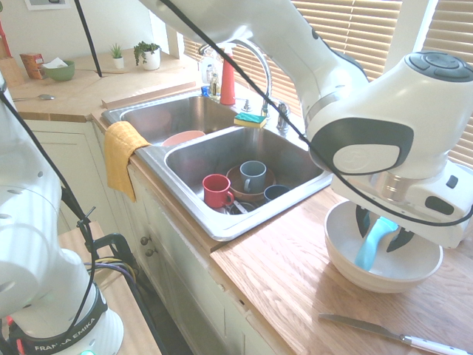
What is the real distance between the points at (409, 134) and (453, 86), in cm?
5.6
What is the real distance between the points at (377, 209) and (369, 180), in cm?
5.9
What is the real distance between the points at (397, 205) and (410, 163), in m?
0.106
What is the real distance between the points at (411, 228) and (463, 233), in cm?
7.0
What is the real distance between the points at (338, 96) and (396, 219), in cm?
23.4
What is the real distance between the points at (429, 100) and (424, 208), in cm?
16.4
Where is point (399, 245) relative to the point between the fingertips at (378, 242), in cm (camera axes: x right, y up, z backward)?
0.9, 0.7, 5.2
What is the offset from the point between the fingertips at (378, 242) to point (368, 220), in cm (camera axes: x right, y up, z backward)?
-3.0, 4.3, 2.4
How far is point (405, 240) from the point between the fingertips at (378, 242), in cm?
7.1
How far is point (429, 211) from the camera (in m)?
0.381
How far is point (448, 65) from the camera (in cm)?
28.0
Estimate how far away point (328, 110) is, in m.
0.323
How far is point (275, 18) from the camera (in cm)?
32.1
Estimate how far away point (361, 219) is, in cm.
51.5
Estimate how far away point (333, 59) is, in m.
0.375
